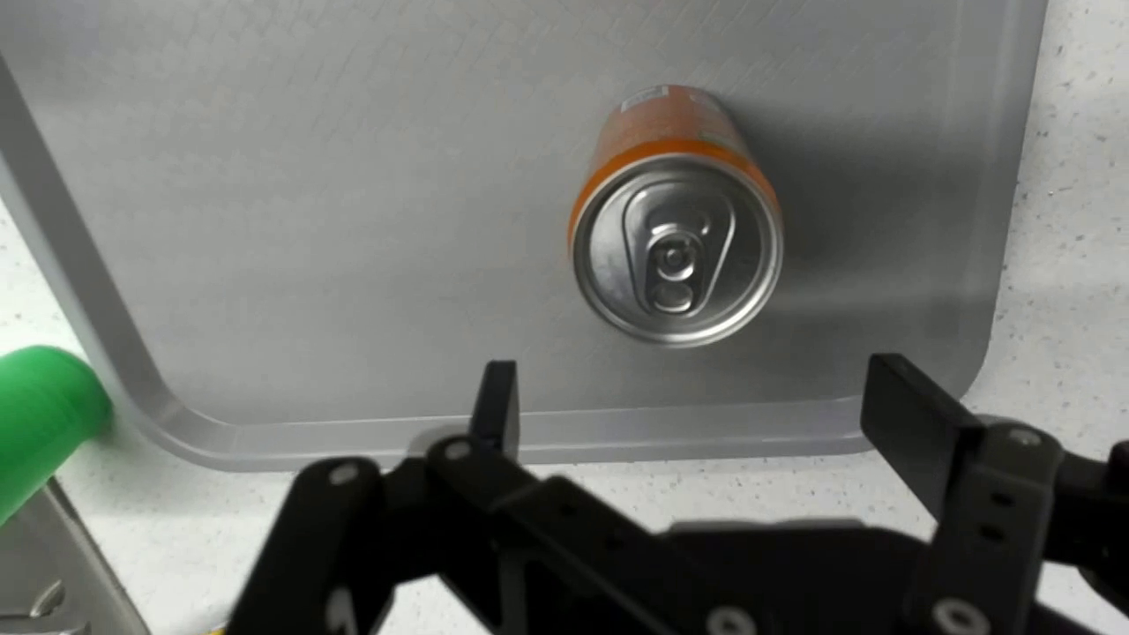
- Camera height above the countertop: 26.2 centimeters
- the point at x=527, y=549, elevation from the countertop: 19.9 centimeters
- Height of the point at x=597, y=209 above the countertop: 10.6 centimeters
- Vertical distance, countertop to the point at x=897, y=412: 13.6 centimeters
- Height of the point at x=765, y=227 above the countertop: 10.6 centimeters
